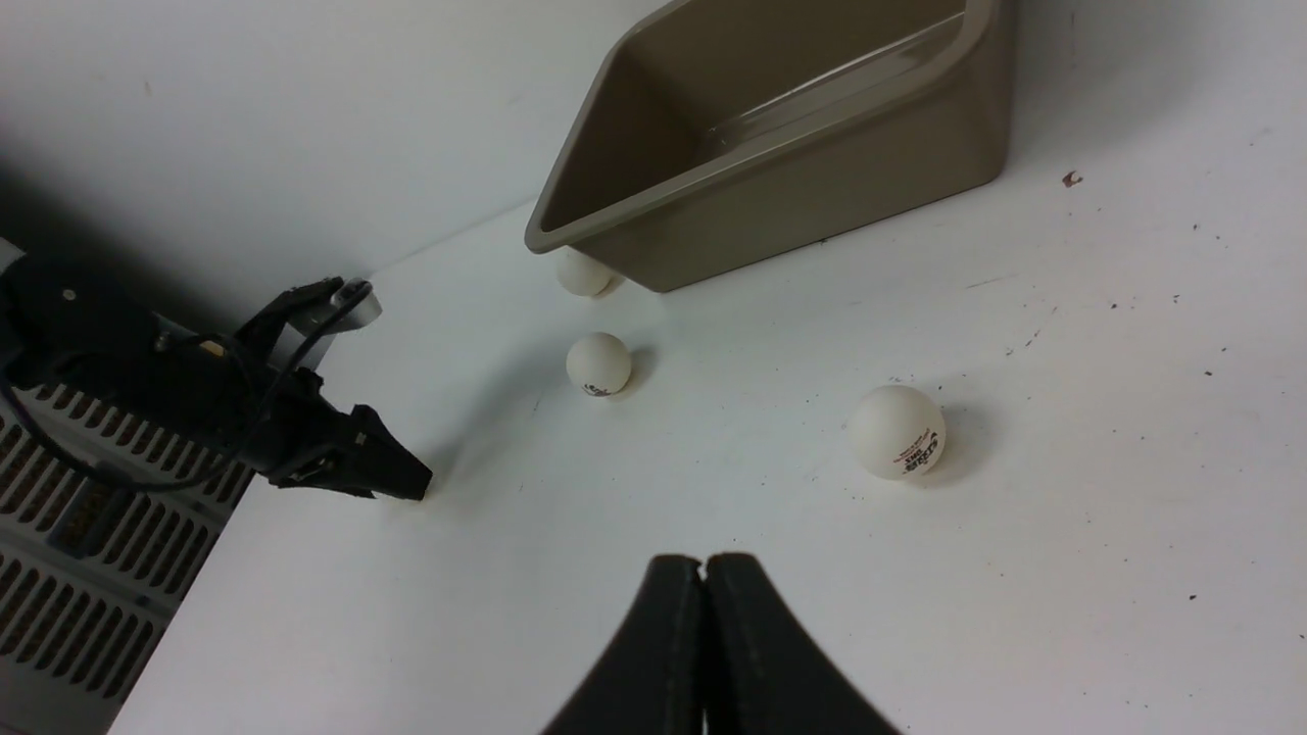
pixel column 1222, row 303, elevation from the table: 0 cm
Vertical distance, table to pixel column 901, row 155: 5 cm
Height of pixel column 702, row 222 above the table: 6 cm
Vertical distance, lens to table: 32 cm
